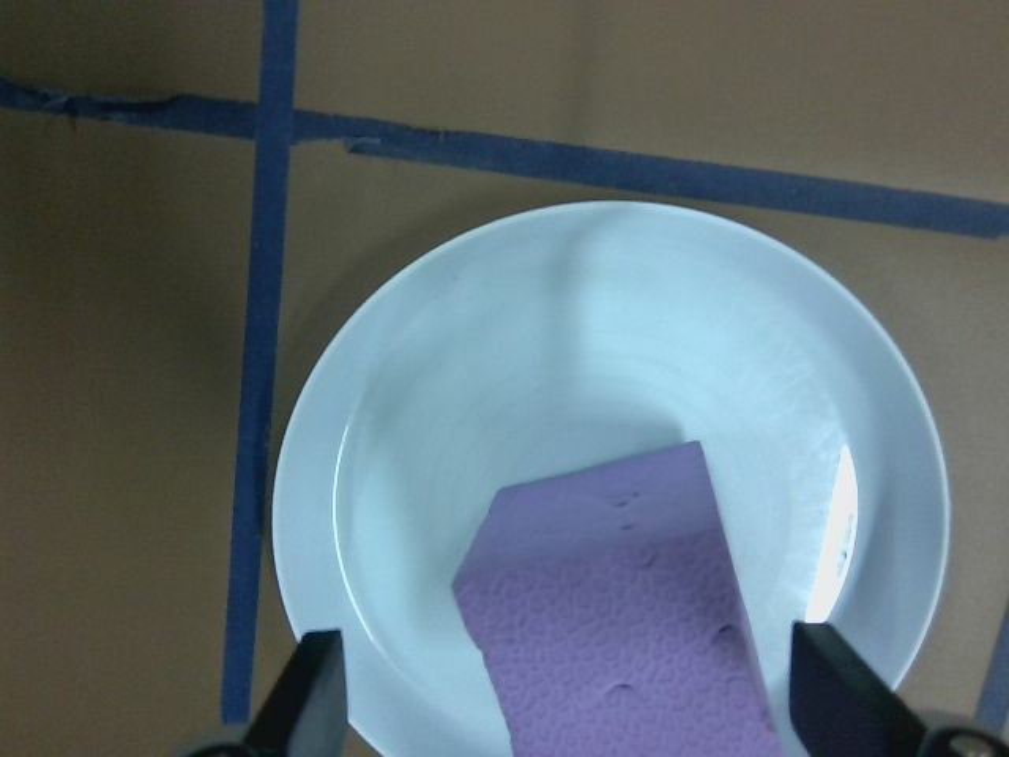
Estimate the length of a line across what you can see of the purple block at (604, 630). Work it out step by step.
True span: about 5.4 cm
Edge pixels: (486, 662), (739, 595)
Span in pixels = sqrt((739 - 486)^2 + (662 - 595)^2) = 262 px
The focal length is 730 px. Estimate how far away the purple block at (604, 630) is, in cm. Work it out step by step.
Distance from the camera = focal length * true span / span in pixels = 730 * 5.4 / 262 = 15.0 cm
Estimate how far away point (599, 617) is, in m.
0.150
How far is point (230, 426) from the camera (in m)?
0.219
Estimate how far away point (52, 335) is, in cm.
21.7
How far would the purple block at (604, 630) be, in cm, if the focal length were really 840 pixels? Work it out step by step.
Distance from the camera = focal length * true span / span in pixels = 840 * 5.4 / 262 = 17.3 cm
